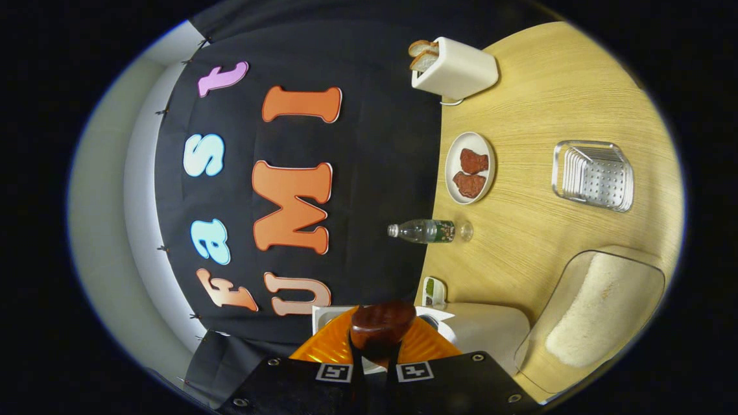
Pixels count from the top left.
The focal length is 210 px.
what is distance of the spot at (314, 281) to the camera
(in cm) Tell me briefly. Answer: I'd estimate 80.0 centimeters.
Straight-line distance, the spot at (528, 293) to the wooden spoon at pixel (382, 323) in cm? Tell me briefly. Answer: It comes to 37.9 centimeters.
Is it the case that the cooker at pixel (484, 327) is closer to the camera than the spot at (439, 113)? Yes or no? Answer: Yes
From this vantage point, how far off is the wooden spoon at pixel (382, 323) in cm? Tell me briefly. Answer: Estimated at 7.6 centimeters.
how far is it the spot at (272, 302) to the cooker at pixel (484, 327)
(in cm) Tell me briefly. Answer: Somewhere around 92.0 centimeters.
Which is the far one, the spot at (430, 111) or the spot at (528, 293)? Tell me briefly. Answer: The spot at (430, 111) is more distant.
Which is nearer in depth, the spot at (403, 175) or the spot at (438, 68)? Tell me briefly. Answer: The spot at (438, 68), by the look of it.
